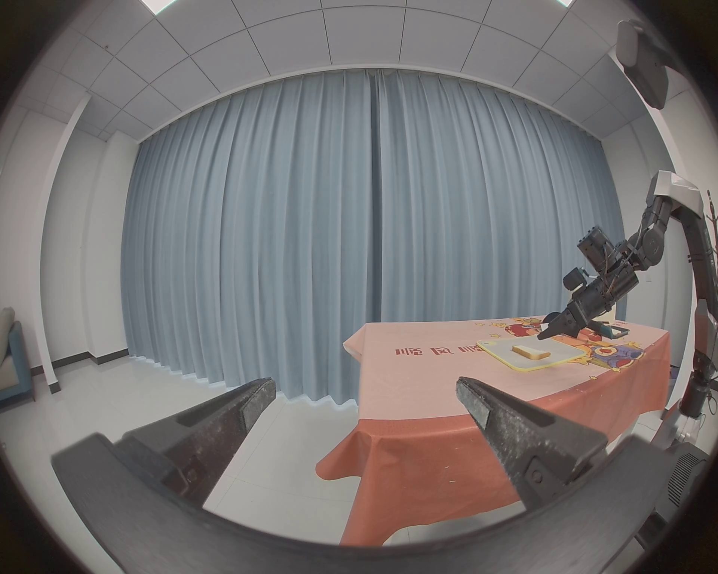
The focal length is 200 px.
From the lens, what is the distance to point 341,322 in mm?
1284

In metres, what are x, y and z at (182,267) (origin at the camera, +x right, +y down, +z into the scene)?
(-1.517, -0.164, 1.308)

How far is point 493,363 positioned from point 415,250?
0.97 meters

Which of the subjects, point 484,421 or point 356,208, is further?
point 356,208

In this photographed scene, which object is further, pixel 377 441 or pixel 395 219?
pixel 395 219

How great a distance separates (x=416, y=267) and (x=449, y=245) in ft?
0.95

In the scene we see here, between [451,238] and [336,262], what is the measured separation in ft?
2.62

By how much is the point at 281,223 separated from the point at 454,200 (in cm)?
123.4

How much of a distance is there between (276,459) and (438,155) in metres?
2.20

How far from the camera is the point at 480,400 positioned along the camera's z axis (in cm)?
7.2

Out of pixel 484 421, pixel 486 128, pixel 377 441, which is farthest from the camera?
pixel 486 128

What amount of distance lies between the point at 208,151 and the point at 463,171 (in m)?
2.15

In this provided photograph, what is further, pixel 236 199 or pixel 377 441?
pixel 236 199

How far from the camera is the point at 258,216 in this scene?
4.188 feet

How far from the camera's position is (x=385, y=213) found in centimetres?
122.3

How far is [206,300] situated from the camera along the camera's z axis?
4.339 feet

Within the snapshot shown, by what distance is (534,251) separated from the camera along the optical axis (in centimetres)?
122.1

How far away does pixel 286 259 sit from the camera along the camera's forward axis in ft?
4.22

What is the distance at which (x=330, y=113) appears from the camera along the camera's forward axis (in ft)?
4.13

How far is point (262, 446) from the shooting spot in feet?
2.80

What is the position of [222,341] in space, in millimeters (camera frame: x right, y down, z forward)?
(-1086, 437, 1319)

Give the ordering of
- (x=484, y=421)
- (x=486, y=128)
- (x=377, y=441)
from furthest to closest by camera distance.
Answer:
(x=486, y=128) > (x=377, y=441) > (x=484, y=421)

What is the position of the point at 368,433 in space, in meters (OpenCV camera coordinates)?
(0.011, 0.176, 0.200)
